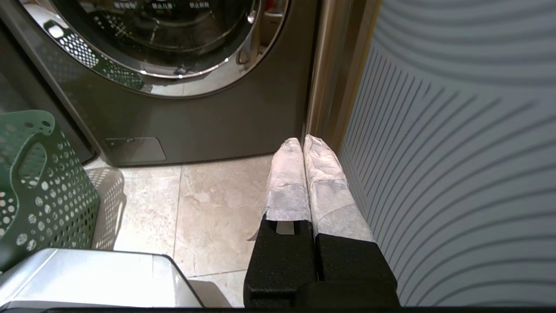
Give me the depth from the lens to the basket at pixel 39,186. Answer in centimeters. Somewhere near 57.4 centimeters.
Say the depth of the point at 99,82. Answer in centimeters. Roughly 69.8 centimeters.
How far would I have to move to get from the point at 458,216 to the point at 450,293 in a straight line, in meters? approx 0.070 meters
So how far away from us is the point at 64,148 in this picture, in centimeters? Roughly 68.3 centimeters from the viewpoint.
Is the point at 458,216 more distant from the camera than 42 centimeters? No.
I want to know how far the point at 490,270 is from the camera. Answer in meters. I'd estimate 0.184 meters.
